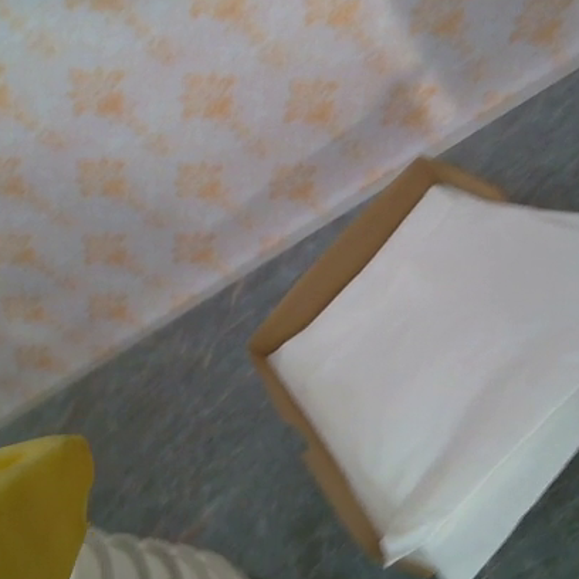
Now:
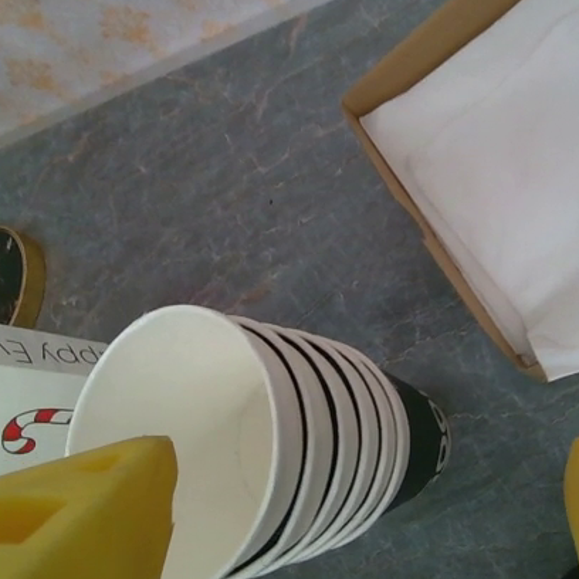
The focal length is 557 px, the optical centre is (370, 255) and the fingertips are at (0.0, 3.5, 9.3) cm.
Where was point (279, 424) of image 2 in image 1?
out of view
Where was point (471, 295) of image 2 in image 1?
[348, 499]
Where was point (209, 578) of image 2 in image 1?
out of view
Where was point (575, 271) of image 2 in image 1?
[432, 460]
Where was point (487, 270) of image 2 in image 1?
[367, 473]
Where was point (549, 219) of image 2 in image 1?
[410, 418]
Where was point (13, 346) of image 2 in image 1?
out of view
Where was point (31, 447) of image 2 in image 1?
out of view
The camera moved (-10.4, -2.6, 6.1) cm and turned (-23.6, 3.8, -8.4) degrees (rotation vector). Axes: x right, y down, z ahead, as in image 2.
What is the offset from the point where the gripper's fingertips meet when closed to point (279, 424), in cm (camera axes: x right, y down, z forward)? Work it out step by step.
Match in image 1: out of view, so can't triangulate
Estimated depth ≈ 15.6 cm
Right of the camera = (x - centre x) * depth / focal length = (279 - 370) * 15.6 / 557 = -2.5 cm
Down from the camera = (y - centre y) * depth / focal length = (424 - 255) * 15.6 / 557 = 4.7 cm
From the fingertips = (right, down, depth) - fingertips = (-2.5, 4.7, 15.6) - (0.0, 3.5, 9.3) = (-2.5, 1.2, 6.3) cm
Would the fingertips close on that exact spot? no
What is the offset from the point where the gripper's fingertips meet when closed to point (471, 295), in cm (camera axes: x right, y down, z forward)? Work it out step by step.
Match in image 1: (348, 499)
Lens distortion: small
Corrected for the turn = (348, 499) rotated by (23.6, -3.8, 8.4) degrees = (297, 249)
Disparity in x = 297 - 471 = -174 px
Pixels from centre = 297 - 370 = -73 px
Depth = (focal length * move right - pixels from centre * move ahead) / disparity = (557 * (-10.4) - (-73) * 6.1) / (-174) = (-5792.8 - (-445.3)) / (-174) = -5347.5 / (-174) = 30.7 cm
Right of the camera = (x - centre x) * depth / focal length = (471 - 370) * 30.7 / 557 = 5.6 cm
Down from the camera = (y - centre y) * depth / focal length = (295 - 255) * 30.7 / 557 = 2.2 cm
From the fingertips = (right, down, depth) - fingertips = (5.6, 2.2, 30.7) - (0.0, 3.5, 9.3) = (5.6, -1.3, 21.4) cm
Would the fingertips close on that exact spot? no
